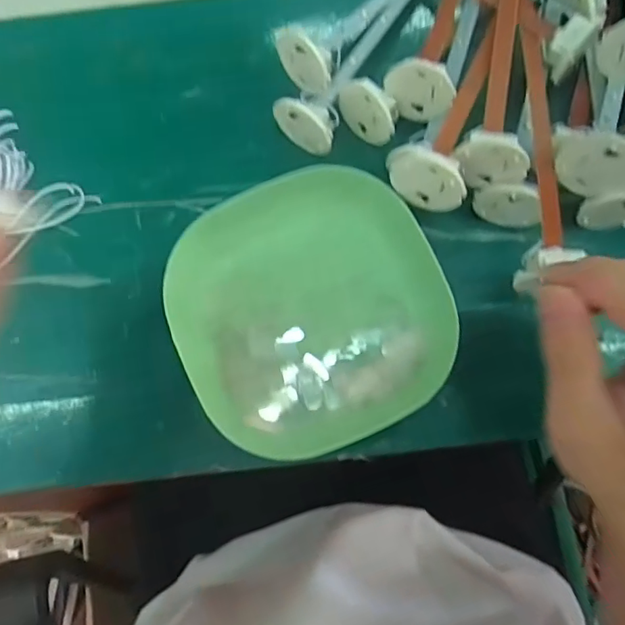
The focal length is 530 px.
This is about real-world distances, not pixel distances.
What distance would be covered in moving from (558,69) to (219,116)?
7.89 inches

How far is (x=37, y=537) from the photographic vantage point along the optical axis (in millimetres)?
653

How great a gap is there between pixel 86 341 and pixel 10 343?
1.69 inches

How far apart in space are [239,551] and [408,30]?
397 mm

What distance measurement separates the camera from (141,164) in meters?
0.332

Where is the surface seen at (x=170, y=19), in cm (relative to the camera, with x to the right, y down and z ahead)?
(-9.2, -19.1, 34.8)

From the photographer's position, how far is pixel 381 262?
300mm

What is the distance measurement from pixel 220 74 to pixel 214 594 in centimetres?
34.6

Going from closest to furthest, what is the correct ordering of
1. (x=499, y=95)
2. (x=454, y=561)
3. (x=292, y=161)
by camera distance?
(x=499, y=95), (x=292, y=161), (x=454, y=561)

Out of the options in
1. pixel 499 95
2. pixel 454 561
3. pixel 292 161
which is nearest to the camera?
pixel 499 95

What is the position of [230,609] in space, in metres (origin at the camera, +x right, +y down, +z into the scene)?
(-0.051, 0.184, 0.330)

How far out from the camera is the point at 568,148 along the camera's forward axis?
0.897ft

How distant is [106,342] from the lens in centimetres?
31.4

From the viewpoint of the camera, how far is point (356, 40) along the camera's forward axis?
32.0 cm

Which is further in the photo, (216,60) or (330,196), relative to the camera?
(216,60)

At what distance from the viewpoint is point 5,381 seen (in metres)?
0.307

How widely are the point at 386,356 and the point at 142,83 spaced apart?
0.231 meters

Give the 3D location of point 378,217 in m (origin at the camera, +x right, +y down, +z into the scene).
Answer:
(0.036, -0.052, 0.294)

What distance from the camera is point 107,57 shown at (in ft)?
1.118

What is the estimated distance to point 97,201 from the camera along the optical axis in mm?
325

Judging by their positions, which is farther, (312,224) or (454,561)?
(454,561)

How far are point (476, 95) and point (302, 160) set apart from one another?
10.4 cm

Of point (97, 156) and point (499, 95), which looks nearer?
point (499, 95)
